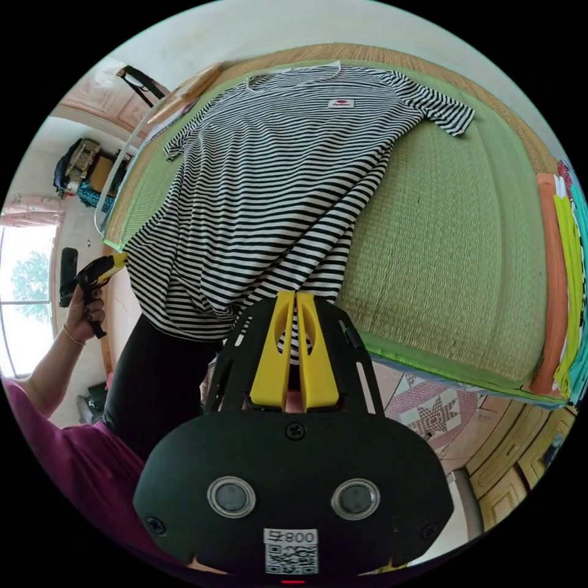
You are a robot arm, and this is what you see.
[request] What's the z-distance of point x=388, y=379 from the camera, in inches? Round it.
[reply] around 30in
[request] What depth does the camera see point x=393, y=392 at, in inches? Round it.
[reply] around 30in
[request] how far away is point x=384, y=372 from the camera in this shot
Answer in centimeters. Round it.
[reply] around 78cm
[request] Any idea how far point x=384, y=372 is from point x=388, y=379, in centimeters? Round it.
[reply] around 5cm
